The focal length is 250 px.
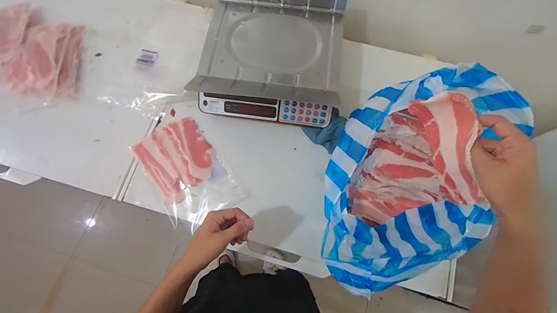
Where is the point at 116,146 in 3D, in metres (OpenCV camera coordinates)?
(-0.439, -0.027, 0.662)

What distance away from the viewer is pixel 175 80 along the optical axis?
72.0 centimetres

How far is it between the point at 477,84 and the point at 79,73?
38.59 inches

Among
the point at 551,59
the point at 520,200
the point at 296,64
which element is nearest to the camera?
the point at 520,200

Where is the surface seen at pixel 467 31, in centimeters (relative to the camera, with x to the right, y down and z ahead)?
(53.9, -35.7, 69.8)

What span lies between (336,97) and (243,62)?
0.820 feet

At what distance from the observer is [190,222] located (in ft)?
2.005

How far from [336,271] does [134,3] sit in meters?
1.011

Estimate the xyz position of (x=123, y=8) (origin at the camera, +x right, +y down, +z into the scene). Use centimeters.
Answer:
(-52.6, -50.2, 83.1)

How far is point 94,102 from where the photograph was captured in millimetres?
700

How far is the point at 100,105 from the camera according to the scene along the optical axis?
2.274ft

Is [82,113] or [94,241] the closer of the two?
[82,113]

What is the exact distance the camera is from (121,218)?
166.8cm

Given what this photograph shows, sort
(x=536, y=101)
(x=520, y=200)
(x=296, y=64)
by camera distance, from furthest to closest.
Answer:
(x=536, y=101)
(x=296, y=64)
(x=520, y=200)

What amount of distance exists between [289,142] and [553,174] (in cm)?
88.8

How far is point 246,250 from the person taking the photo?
598 mm

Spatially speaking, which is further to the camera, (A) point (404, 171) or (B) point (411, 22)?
(B) point (411, 22)

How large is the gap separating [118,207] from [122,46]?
4.160 ft

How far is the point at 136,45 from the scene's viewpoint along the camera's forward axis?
0.773m

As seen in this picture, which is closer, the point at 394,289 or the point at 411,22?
the point at 411,22

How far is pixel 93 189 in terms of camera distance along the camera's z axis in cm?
62.7

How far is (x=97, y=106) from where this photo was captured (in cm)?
69.6

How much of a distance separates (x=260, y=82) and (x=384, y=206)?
39.2cm
